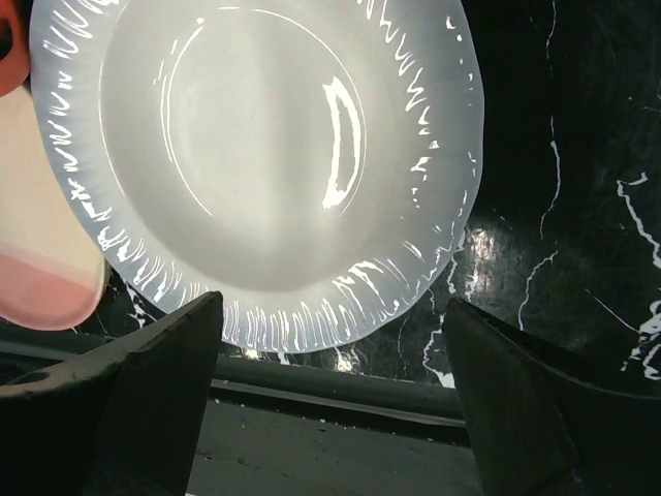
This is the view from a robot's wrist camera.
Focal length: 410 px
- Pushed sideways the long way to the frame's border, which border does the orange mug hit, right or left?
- right
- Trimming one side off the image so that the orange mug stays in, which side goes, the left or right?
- right
